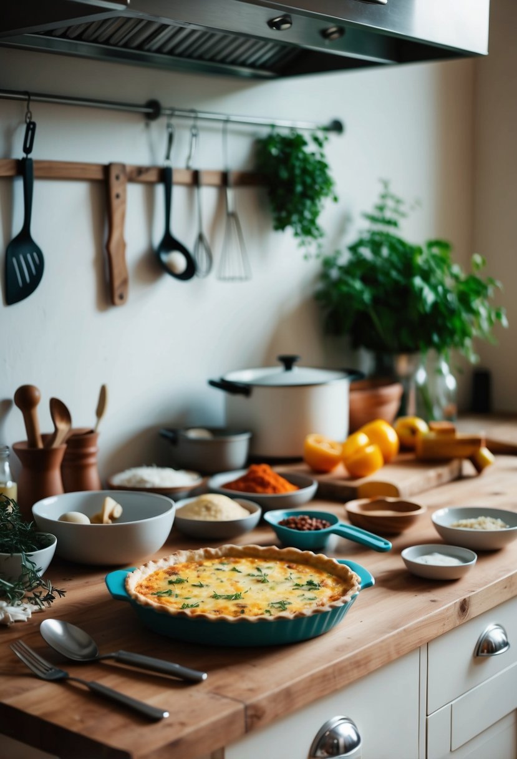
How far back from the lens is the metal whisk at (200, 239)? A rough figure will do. The depth is 2.3 m.
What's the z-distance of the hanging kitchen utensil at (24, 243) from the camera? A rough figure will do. Looks like 1.9 m.
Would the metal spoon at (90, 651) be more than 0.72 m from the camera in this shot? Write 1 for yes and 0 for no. 1
